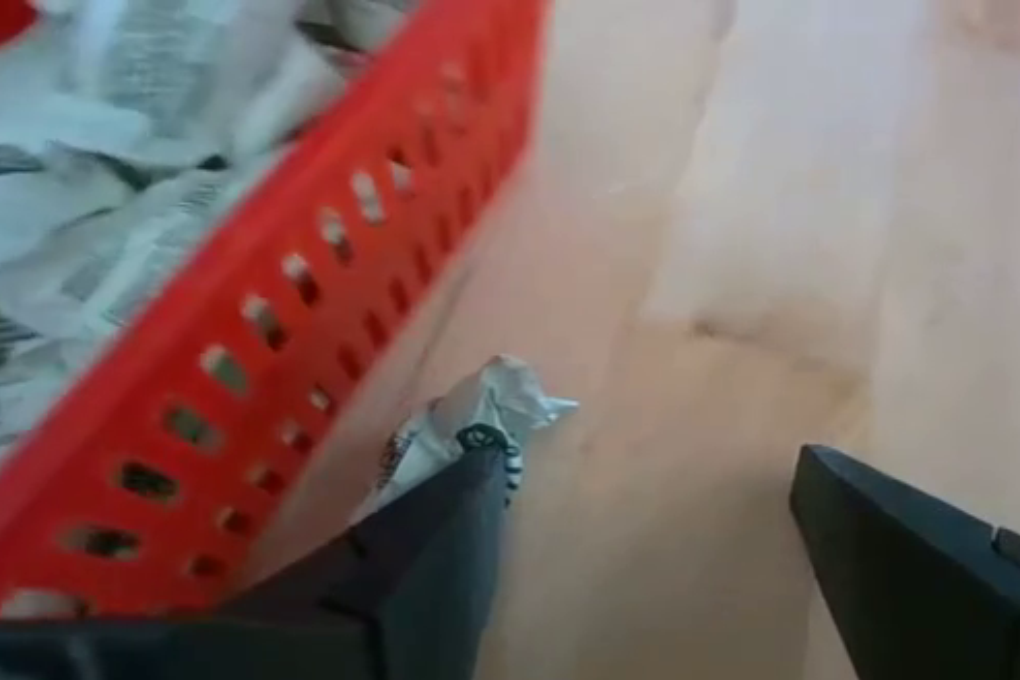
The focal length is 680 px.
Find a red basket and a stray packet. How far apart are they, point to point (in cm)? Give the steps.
Red basket: at (176, 497), depth ≈ 9.1 cm
Stray packet: at (496, 406), depth ≈ 11.4 cm
Difference across the image ≈ 4.1 cm
Depth difference = 11.4 − 9.1 = 2.3 cm
Distance = √(difference across the image² + depth difference²) = √(4.1² + 2.3²) = 4.7 cm
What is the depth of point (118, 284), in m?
0.11
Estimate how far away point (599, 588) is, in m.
0.11
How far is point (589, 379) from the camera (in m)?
0.13
